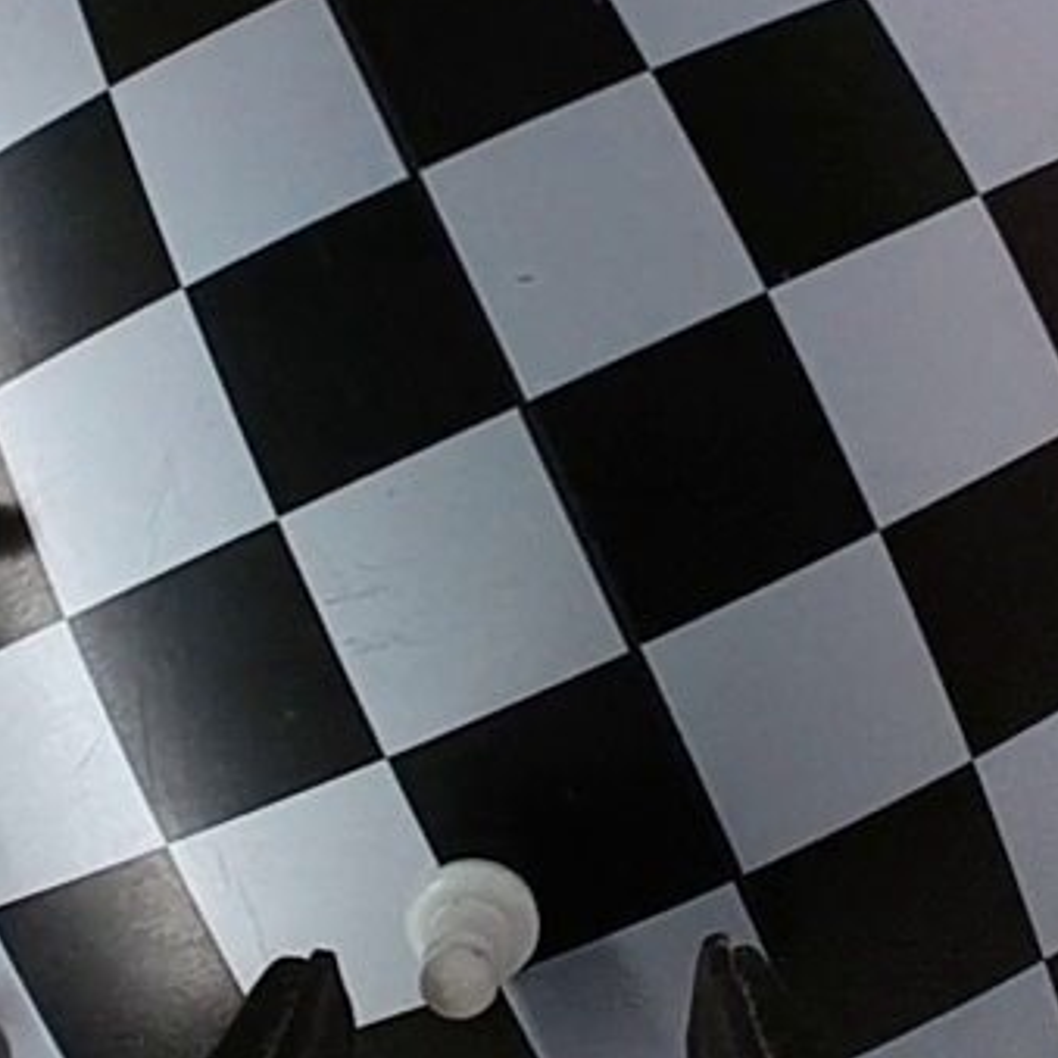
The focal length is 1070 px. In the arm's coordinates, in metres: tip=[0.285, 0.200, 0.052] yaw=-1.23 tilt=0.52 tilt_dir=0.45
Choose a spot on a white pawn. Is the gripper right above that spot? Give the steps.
White pawn: pixel (475, 922)
Going straight down, the gripper lands at: (522, 924)
Gap right in the image ≈ -0.005 m
Gap up in the image ≈ 0.001 m
Image right, in the arm's axes = (cos(yaw), sin(yaw)) = (cos(-1.23), sin(-1.23)) = (0.334, -0.942)
Image up, in the arm's axes = (-sin(yaw), cos(yaw)) = (0.942, 0.334)
Move = gap right × image right + gap up × image up = -0.005 × (0.334, -0.942) + 0.001 × (0.942, 0.334) = (-0.001, 0.005) m
New position = tip + move = (0.285, 0.200) + (-0.001, 0.005) = (0.284, 0.205) m
Length of the move = √((-0.001)² + 0.005²) = 0.005 m
Lined up (within 0.02 m)? 0.005 < 0.02, so yes
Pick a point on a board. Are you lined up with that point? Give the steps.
Board: pixel (685, 329)
Going straight down, the gripper lands at: (522, 924)
Gap right in the image ≈ 0.020 m
Gap up in the image ≈ 0.069 m
Image right, in the arm's axes = (cos(yaw), sin(yaw)) = (cos(-1.23), sin(-1.23)) = (0.334, -0.942)
Image up, in the arm's axes = (-sin(yaw), cos(yaw)) = (0.942, 0.334)
Move = gap right × image right + gap up × image up = 0.020 × (0.334, -0.942) + 0.069 × (0.942, 0.334) = (0.072, 0.004) m
New position = tip + move = (0.285, 0.200) + (0.072, 0.004) = (0.357, 0.204) m
Length of the move = √(0.072² + 0.004²) = 0.072 m
Lined up (within 0.02 m)? 0.072 ≥ 0.02, so no
